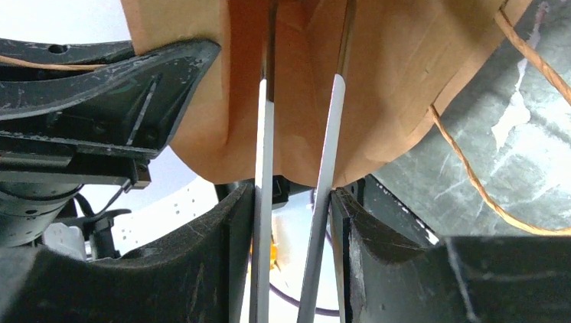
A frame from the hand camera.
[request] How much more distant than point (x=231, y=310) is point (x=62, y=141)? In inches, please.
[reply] Something like 3 in.
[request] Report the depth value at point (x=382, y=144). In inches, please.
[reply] Estimated at 10 in.
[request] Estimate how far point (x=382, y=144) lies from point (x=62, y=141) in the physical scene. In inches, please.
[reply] I get 8 in.
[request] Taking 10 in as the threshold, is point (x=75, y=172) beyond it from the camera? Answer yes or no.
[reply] No
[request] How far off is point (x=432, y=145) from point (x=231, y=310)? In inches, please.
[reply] approx 9 in
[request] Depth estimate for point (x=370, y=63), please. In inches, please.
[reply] Looks like 10 in.
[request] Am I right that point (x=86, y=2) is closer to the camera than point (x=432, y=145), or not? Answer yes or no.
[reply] No
